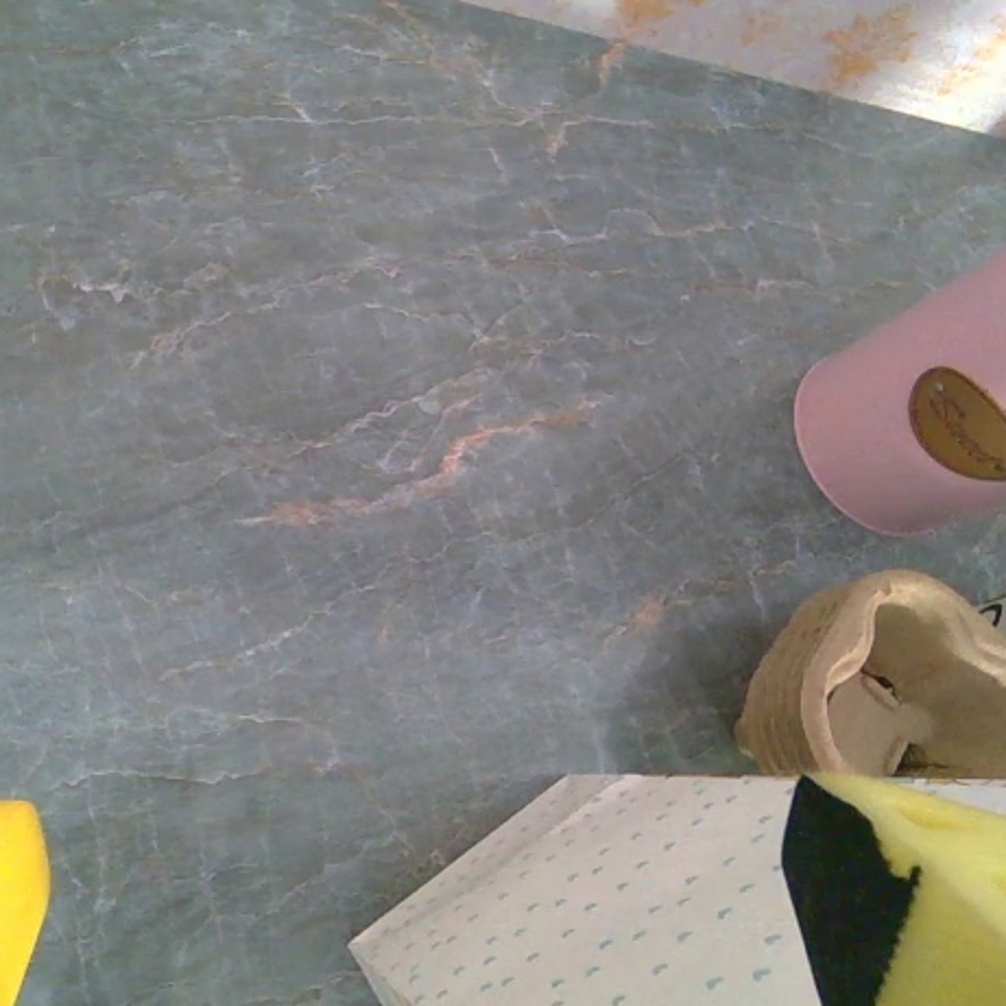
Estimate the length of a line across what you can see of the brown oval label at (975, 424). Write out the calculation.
Physical size ≈ 3.6 cm
Opposite edges: (938, 462), (996, 403)
Apparent size = √((996 - 938)² + (462 - 403)²) = 83 px
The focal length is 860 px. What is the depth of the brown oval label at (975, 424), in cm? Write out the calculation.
Depth = focal length × physical size / apparent size = 860 × 3.6 / 83 = 37.3 cm
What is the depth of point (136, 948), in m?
0.296
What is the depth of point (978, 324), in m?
0.344
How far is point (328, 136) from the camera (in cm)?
42.5
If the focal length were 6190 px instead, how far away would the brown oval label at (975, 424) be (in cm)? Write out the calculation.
Depth = focal length × physical size / apparent size = 6190 × 3.6 / 83 = 268.5 cm
